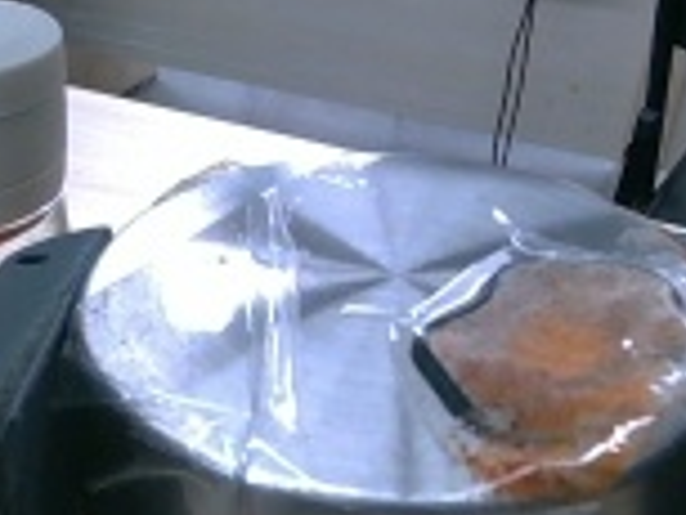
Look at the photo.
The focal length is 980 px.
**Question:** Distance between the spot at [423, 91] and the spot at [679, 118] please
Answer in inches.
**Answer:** 17.0 inches

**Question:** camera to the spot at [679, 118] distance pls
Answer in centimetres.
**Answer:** 152.3 centimetres

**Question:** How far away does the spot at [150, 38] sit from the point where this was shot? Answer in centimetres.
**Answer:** 188.2 centimetres

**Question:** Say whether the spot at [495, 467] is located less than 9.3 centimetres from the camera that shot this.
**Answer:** Yes

